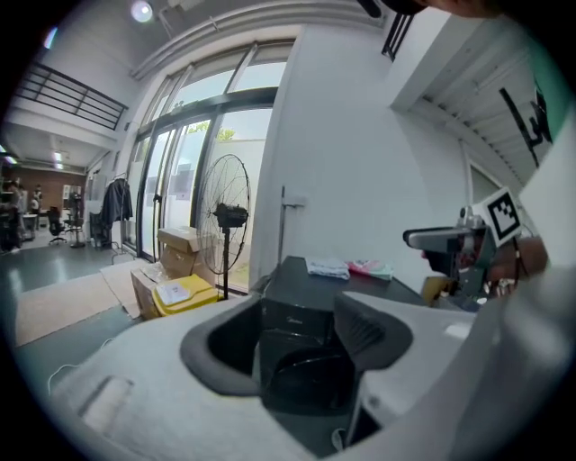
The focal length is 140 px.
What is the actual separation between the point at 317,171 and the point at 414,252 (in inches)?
45.31

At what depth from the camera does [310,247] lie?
3.607 feet

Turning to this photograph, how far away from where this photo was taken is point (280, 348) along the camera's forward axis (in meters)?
0.36

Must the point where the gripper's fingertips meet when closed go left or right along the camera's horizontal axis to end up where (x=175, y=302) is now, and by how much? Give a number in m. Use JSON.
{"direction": "left", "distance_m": 0.667}

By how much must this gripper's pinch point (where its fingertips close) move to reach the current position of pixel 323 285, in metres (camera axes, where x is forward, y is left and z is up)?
(0.373, -0.106, -0.163)

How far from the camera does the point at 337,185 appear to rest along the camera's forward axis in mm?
1053

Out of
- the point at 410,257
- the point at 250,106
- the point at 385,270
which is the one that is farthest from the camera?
the point at 250,106

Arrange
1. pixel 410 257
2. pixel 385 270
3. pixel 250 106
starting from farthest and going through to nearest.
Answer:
1. pixel 250 106
2. pixel 410 257
3. pixel 385 270

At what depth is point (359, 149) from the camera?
3.326 feet

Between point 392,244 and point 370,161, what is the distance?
0.74 m

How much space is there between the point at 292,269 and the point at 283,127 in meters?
1.21

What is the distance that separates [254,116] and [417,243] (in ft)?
6.86

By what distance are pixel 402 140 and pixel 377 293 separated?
1419 mm

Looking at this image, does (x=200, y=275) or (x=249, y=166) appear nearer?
(x=200, y=275)

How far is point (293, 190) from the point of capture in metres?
1.09

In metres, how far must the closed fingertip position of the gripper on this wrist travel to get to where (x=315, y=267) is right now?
0.54

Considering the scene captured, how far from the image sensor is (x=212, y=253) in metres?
1.25

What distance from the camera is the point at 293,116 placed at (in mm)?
1055

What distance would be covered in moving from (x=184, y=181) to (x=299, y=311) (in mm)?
2145

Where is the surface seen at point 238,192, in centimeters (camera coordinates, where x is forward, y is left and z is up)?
(147.6, 62.5, 41.9)

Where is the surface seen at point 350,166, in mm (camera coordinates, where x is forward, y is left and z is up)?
(1031, -480, 524)

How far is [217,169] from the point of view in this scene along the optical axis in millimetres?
1503

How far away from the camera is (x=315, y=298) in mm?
394

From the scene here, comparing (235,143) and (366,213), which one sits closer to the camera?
(366,213)

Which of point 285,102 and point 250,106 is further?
point 250,106

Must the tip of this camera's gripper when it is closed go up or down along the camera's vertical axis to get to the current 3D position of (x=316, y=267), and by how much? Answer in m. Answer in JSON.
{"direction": "down", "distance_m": 0.133}

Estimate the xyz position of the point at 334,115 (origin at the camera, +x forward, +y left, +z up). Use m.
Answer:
(1.017, -0.381, 1.047)
